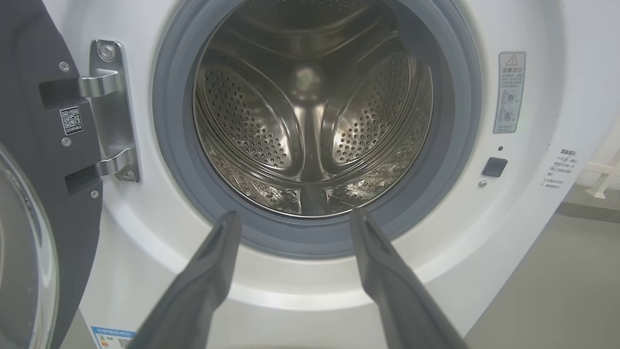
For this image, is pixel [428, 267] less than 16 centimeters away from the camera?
No.
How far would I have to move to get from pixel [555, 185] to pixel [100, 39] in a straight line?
462 millimeters.
